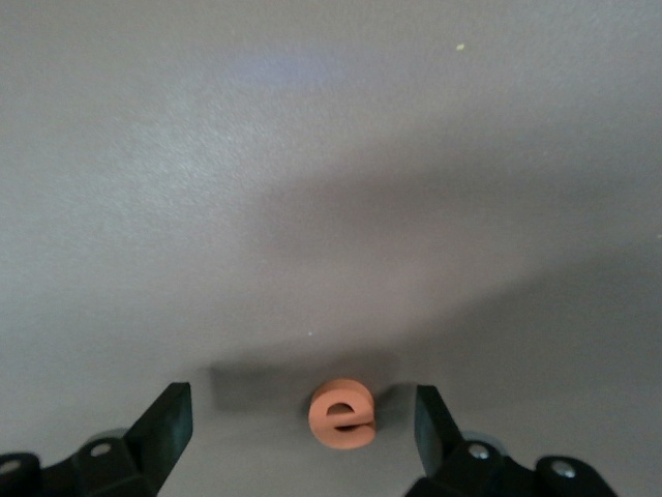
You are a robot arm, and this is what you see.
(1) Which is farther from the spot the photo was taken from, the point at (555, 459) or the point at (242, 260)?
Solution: The point at (242, 260)
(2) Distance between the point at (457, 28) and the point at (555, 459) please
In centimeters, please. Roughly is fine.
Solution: 13 centimetres
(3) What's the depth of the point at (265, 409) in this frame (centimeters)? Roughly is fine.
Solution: 16 centimetres
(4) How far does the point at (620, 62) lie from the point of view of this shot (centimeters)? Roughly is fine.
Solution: 13 centimetres
